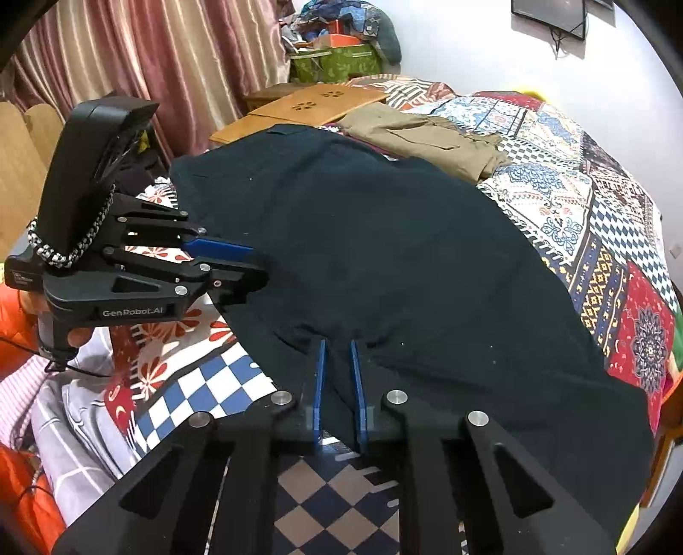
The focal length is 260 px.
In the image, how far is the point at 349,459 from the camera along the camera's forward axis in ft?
0.29

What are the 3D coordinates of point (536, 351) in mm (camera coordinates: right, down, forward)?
(128, 42, 127)

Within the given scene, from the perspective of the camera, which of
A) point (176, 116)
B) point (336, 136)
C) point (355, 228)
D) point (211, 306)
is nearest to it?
point (211, 306)

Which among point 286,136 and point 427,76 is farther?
point 427,76

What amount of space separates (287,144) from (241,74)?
152.5cm

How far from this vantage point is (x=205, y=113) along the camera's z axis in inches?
46.51

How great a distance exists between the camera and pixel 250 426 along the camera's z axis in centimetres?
6.5

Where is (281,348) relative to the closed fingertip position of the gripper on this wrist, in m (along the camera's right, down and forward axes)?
(-0.029, -0.003, 0.006)

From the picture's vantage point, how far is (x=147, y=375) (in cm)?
12.8

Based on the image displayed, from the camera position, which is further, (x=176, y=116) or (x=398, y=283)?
(x=176, y=116)

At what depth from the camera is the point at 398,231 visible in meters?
0.19

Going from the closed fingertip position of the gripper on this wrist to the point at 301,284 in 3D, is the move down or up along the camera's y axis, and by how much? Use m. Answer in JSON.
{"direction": "up", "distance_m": 0.036}

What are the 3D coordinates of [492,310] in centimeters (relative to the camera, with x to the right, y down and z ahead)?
(10.1, 1.7, 14.8)

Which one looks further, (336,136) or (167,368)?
(336,136)

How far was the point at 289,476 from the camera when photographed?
0.09m

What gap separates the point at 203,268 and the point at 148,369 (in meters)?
0.08

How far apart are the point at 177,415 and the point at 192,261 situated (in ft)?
0.29

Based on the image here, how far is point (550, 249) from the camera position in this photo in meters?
0.21

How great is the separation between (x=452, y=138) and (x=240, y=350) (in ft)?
1.36

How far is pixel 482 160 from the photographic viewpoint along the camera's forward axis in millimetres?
283

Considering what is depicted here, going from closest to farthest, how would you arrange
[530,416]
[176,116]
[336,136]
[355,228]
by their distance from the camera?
1. [530,416]
2. [355,228]
3. [336,136]
4. [176,116]

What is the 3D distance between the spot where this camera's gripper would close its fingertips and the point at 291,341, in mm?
27

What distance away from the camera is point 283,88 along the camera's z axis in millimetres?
1025

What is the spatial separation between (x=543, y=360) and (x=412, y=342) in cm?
9.2

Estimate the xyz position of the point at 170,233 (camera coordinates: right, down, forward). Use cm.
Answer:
(-11.4, -3.6, 15.7)

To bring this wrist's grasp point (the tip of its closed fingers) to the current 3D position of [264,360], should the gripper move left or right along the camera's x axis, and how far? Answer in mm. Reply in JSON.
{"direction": "left", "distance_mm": 37}

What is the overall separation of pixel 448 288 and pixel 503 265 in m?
0.05
